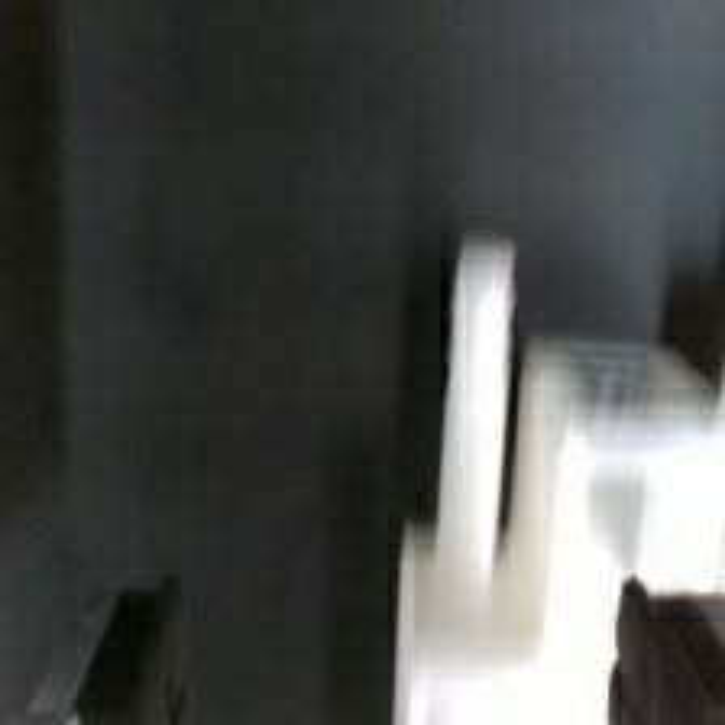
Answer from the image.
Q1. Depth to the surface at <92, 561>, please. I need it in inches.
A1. 5.9 in

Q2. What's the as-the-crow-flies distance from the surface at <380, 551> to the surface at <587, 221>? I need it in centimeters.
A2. 7.7 cm

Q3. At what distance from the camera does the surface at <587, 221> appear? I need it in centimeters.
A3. 13.6 cm

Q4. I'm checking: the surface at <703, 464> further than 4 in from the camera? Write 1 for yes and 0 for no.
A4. 1

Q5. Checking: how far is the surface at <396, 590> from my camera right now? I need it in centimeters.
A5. 15.4 cm

